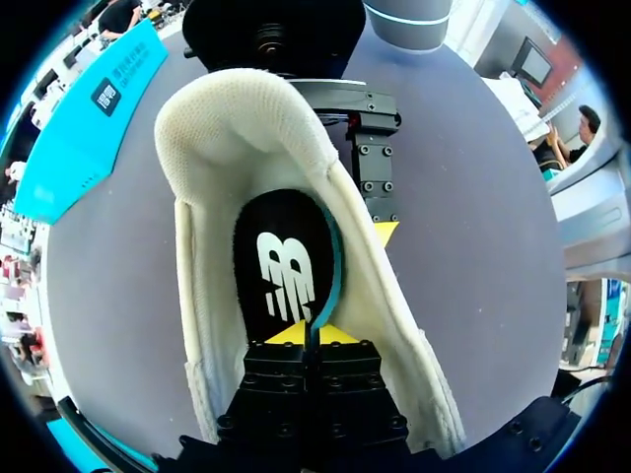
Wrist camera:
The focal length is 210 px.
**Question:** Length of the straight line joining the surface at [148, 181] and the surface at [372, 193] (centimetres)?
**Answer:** 22 centimetres

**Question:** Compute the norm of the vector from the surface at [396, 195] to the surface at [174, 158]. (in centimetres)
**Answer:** 15 centimetres

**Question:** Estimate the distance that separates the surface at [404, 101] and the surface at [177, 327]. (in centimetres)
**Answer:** 31 centimetres

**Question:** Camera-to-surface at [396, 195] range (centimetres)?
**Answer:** 16 centimetres

